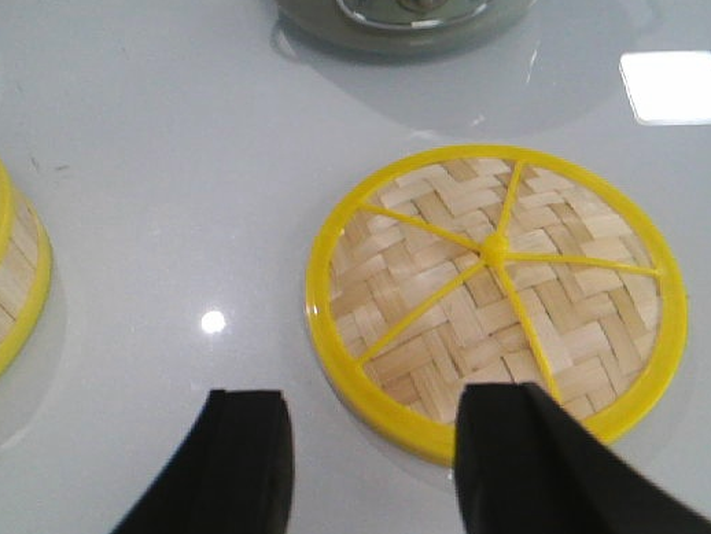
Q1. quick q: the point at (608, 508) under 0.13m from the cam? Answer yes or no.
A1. yes

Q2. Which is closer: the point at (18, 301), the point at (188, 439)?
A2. the point at (188, 439)

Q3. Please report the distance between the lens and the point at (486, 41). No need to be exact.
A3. 0.56m

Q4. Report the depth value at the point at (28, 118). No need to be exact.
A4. 0.53m

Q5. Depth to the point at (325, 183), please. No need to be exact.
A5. 0.48m

